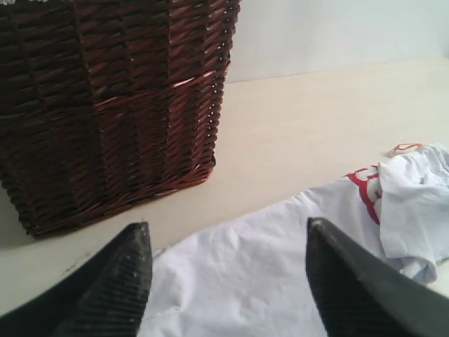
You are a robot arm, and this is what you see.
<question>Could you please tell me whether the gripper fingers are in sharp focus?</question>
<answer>No, the gripper fingers look dark and blurry.</answer>
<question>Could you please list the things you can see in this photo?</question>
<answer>I can see a dark brown woven basket, a piece of white fabric with some red on it, a pale flat surface and two dark gripper fingers.</answer>
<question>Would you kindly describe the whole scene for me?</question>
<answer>A dark brown woven basket stands at the upper left on a pale, flat surface. White fabric with some red on it is spread out from the bottom of the view towards the right, where part of it looks folded or bunched. Two dark, blurry gripper fingers reach in from the bottom edge.</answer>
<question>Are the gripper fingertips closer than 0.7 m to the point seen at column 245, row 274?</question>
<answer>yes</answer>
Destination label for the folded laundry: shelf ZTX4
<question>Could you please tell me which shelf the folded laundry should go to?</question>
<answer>The folded laundry should go to shelf ZTX4.</answer>
